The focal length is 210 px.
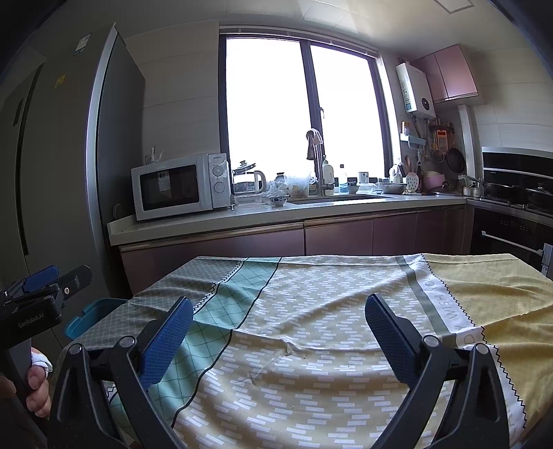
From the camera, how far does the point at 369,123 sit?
5.039 feet

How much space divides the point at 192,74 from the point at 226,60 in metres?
0.330

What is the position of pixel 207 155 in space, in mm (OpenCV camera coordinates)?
(-300, -355, 816)

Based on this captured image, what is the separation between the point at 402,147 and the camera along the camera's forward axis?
4.855ft

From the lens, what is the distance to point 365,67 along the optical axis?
139.1 cm

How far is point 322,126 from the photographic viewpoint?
1420 mm

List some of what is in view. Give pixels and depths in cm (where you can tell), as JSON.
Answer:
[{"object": "yellow-patterned cloth", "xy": [311, 345], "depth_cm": 23.0}, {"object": "bin", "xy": [90, 314]}]

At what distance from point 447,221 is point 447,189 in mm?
570

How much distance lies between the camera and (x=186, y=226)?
68.8 centimetres

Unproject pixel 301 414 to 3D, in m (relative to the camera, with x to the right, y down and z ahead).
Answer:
(0.020, 0.154, 0.138)

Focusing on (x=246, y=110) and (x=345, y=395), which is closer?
(x=345, y=395)

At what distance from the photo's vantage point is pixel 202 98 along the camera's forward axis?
1061mm

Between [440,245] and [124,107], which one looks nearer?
[124,107]

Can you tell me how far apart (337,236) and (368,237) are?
167 millimetres

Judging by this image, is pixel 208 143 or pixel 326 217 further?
pixel 208 143

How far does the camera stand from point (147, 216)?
0.818 meters

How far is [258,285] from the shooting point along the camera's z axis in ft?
1.298

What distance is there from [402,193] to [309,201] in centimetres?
74.3
